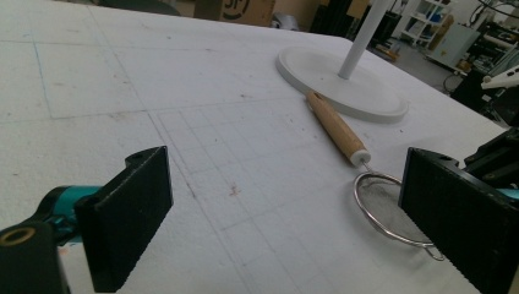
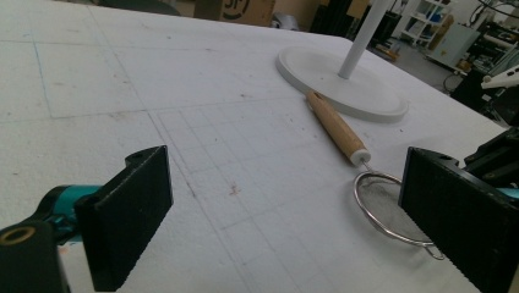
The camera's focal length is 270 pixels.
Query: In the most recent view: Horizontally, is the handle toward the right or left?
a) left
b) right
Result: b
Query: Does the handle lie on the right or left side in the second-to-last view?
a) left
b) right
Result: b
